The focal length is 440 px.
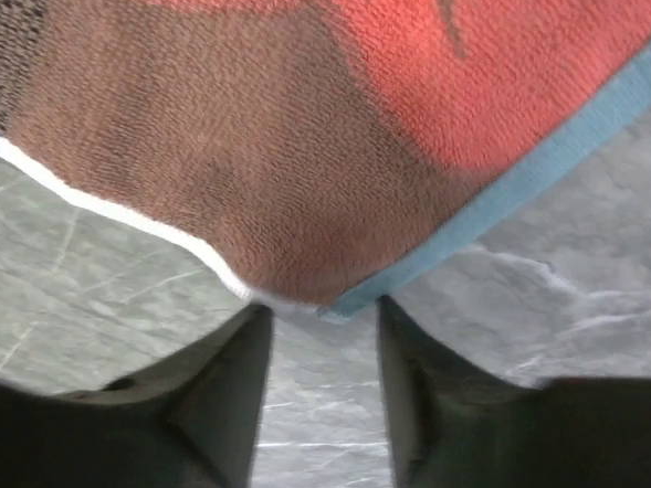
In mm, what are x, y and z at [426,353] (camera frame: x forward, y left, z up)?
(91, -21, -23)

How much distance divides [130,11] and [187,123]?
2.5 cm

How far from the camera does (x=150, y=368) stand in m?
0.086

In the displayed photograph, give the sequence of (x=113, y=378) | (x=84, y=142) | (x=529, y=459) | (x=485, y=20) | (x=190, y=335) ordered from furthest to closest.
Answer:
(x=113, y=378)
(x=190, y=335)
(x=84, y=142)
(x=485, y=20)
(x=529, y=459)

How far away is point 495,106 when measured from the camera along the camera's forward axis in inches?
3.91

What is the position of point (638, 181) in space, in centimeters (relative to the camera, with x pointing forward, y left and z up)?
(11.2, -8.3, 1.7)

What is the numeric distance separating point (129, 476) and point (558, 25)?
0.109 metres

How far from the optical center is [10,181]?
118 millimetres

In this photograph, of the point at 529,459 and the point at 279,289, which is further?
the point at 279,289

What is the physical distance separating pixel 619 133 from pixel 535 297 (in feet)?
0.205

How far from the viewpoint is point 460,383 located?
0.240ft

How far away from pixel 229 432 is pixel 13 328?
123mm

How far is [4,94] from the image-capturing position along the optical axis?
0.100 meters

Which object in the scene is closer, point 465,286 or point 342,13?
point 342,13

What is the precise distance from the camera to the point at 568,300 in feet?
0.481

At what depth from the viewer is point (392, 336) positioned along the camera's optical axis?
105 mm

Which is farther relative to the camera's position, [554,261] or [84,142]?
[554,261]

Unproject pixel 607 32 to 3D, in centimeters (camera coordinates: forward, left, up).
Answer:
(8.7, -5.8, 4.4)

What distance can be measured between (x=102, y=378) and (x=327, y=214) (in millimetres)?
135

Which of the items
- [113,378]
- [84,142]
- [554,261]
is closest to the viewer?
[84,142]

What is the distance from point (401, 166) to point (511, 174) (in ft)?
0.095

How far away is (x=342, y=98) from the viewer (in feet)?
0.325

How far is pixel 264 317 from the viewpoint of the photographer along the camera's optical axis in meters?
0.127
